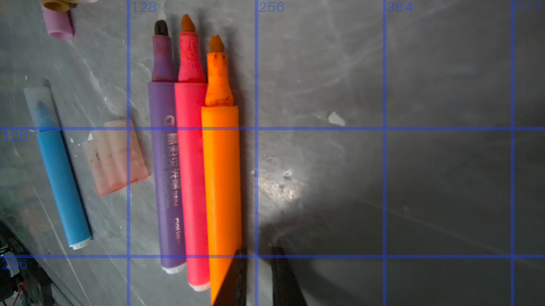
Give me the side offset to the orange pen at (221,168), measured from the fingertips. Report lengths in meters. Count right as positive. -0.014
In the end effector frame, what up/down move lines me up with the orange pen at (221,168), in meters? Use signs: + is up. 0.038
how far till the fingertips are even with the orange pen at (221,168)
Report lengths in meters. 0.011
